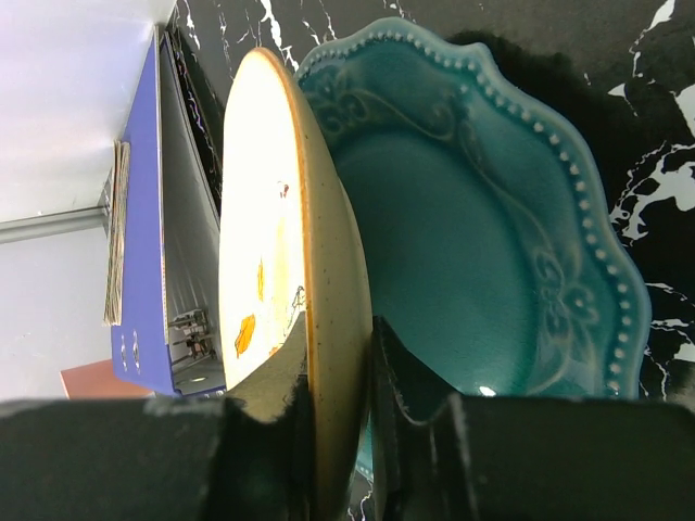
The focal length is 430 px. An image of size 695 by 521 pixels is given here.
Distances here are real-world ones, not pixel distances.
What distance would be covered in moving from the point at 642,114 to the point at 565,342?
0.216 feet

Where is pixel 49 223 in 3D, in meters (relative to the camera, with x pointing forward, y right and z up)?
(0.729, -0.524, 0.073)

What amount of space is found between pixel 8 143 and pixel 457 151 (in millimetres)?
513

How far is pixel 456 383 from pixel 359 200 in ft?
0.289

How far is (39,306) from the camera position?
0.714 metres

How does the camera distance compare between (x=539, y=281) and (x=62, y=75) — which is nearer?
(x=539, y=281)

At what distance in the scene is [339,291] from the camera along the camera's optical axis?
0.105m

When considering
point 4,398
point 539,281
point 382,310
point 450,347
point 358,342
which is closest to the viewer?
point 358,342

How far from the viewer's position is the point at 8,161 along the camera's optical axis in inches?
19.21

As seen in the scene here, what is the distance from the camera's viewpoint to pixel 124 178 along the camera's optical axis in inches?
17.18

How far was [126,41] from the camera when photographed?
0.340 meters

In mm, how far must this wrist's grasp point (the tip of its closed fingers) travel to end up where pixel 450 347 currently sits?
49

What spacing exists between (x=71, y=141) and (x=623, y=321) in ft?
1.862

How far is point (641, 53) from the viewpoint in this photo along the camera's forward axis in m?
0.108

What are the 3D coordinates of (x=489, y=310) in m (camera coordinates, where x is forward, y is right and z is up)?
(0.153, 0.049, -0.017)

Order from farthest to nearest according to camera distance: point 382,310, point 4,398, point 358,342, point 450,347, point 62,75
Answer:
point 4,398 > point 62,75 > point 382,310 > point 450,347 > point 358,342

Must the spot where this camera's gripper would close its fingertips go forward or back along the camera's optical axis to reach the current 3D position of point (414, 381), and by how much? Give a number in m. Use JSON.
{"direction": "back", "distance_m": 0.064}

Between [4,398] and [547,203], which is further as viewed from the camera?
[4,398]

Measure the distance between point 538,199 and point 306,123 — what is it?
6.8 centimetres

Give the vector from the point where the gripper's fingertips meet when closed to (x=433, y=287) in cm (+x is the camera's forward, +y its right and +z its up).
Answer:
(2.1, 3.5, 1.1)

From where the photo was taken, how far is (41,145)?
47.2 centimetres

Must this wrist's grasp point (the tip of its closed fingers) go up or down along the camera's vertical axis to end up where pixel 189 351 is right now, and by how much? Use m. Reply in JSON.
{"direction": "down", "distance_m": 0.071}

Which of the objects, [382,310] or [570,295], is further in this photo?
[382,310]

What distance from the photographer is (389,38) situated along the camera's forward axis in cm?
13.5

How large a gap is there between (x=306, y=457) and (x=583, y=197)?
88 millimetres

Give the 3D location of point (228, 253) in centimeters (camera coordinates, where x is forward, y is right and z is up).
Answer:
(25.0, -7.2, 0.7)

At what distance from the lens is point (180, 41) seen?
32.2 cm
